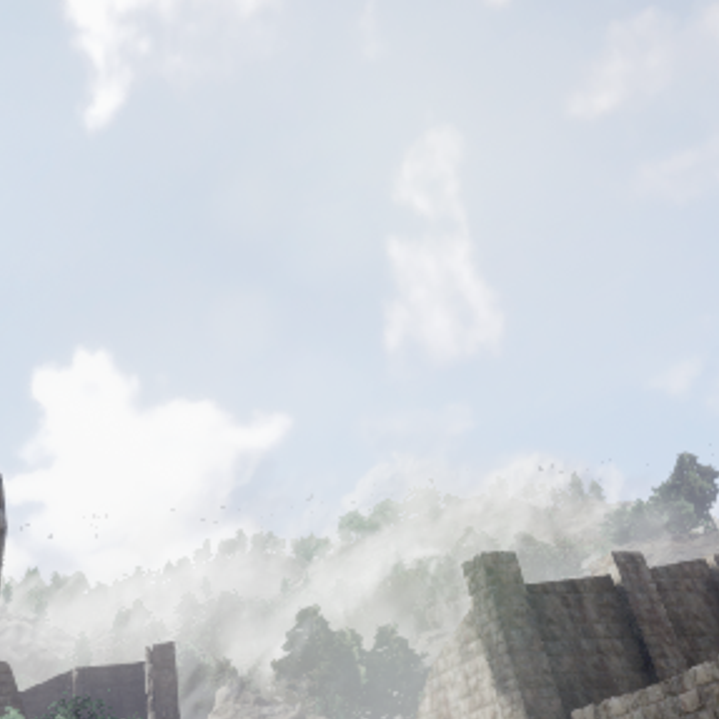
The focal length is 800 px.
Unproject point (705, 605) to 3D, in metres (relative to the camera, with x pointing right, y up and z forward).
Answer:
(11.54, -8.39, 29.77)

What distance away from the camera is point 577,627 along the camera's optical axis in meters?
27.4

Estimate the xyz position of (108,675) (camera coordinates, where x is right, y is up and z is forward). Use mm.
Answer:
(-15513, -19192, 48985)

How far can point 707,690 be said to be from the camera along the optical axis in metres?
18.5

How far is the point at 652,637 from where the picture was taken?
2779cm

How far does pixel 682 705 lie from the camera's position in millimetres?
19149

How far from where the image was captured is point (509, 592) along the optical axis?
87.5ft

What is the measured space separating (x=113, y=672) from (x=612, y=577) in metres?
33.1

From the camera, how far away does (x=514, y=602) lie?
26547mm

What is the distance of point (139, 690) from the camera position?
4901 cm

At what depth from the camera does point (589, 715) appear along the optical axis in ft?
72.0

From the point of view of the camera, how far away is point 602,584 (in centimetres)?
2858

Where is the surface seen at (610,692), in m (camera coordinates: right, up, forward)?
(7.42, -10.21, 26.60)
